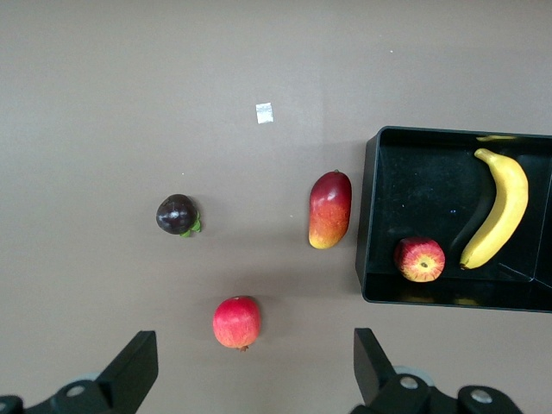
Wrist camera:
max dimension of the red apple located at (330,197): 4.5 in
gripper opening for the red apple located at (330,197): 2.4 in
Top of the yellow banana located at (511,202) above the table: 1.5 in
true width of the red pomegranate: 3.0 in
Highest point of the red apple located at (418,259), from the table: 2.5 in
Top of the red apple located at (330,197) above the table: 2.2 in
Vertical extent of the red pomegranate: 2.7 in
